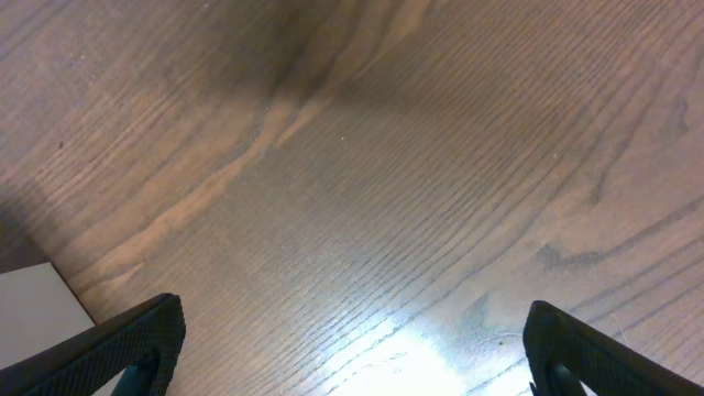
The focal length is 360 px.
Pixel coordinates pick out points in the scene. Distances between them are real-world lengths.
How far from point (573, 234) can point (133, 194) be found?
331 millimetres

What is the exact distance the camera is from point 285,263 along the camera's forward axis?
0.883ft

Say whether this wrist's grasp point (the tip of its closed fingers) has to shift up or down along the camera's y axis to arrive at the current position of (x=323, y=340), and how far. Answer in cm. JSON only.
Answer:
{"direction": "down", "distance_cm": 7.4}

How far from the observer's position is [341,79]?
262 millimetres

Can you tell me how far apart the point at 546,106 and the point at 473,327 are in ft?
0.55

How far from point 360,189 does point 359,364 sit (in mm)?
132

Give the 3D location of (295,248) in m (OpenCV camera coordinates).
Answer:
(-0.040, 0.039, 0.268)

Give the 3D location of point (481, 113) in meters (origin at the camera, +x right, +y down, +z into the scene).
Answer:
(0.096, -0.060, 0.257)

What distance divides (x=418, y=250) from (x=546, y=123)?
12.9 cm

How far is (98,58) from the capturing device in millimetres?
273

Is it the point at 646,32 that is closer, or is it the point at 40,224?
the point at 646,32

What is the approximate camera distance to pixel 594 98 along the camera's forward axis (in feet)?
0.83

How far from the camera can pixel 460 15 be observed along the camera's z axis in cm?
25.6

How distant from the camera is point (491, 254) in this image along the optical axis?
260mm

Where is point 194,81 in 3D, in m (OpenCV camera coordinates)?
(-0.117, -0.087, 0.269)

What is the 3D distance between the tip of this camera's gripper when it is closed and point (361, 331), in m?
0.18

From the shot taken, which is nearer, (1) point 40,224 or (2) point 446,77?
(2) point 446,77

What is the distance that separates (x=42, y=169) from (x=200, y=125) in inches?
5.27

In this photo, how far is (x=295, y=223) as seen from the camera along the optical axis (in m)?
0.27

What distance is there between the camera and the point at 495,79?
0.839 feet

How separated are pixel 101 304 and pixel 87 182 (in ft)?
0.32

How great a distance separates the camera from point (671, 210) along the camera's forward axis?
0.25 m

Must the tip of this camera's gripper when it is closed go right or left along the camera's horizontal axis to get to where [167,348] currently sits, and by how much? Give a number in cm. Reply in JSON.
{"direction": "left", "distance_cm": 4.6}

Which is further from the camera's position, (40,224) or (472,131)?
(40,224)

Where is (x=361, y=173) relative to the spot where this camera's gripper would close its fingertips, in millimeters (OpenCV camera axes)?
(9, -52, 169)
